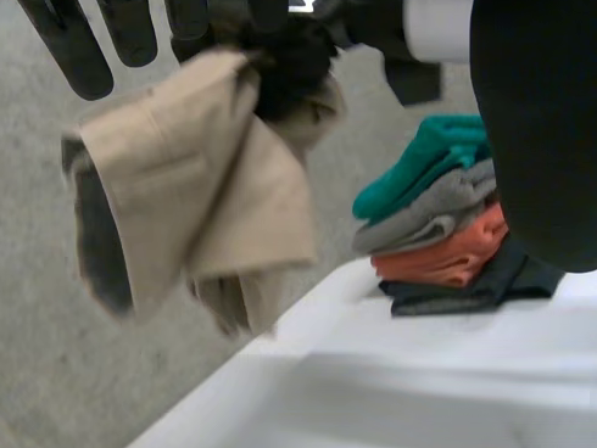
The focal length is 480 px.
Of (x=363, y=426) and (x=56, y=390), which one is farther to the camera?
(x=56, y=390)

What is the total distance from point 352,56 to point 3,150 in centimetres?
82.9

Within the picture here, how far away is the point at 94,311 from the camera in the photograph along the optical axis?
0.67m

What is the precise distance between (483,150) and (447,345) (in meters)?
0.23

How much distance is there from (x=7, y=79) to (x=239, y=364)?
537mm

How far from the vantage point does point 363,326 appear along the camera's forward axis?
0.68 meters

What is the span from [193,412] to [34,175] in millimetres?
396

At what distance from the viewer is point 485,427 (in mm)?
403

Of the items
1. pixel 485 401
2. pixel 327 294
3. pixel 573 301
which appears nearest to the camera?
pixel 485 401

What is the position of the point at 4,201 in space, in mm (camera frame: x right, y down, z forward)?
(-389, -30, 611)

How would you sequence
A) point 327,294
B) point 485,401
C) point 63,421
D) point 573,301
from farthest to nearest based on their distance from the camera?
1. point 327,294
2. point 63,421
3. point 573,301
4. point 485,401

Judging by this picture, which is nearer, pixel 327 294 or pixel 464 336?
pixel 464 336

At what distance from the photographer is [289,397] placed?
58.7 centimetres

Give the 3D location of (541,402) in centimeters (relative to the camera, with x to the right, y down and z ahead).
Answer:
(19.7, 14.5, 40.2)

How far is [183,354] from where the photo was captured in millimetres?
746

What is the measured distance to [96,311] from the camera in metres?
0.67

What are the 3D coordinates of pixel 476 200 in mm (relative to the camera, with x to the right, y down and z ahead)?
(205, -28, 557)

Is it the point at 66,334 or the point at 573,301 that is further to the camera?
the point at 66,334

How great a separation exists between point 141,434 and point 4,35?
598 mm

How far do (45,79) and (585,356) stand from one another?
2.426 feet

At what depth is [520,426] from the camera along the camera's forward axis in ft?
1.27

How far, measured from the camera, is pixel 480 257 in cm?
57.0

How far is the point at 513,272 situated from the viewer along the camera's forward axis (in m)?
0.56
